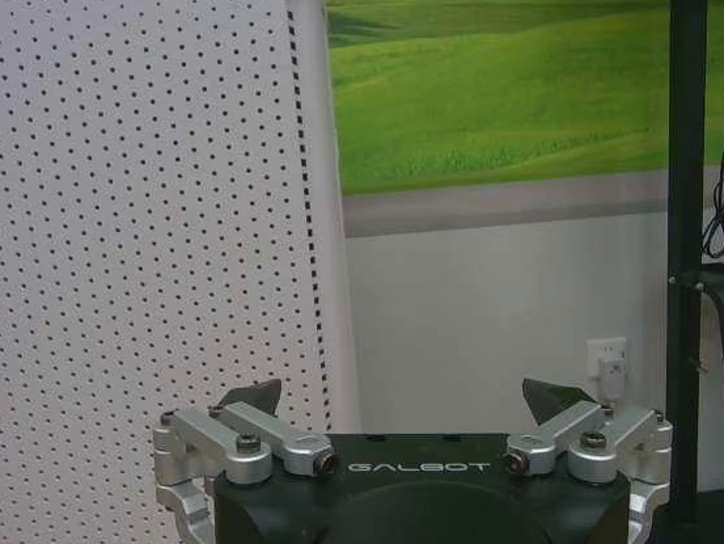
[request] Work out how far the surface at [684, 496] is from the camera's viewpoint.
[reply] 97.5 cm.
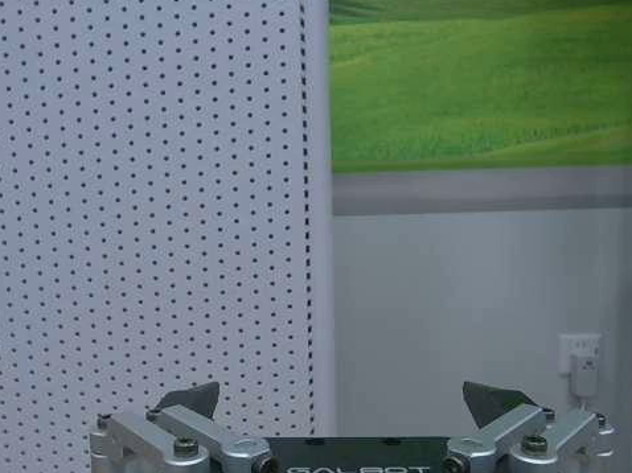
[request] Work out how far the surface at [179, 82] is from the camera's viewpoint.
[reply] 51.4 cm.
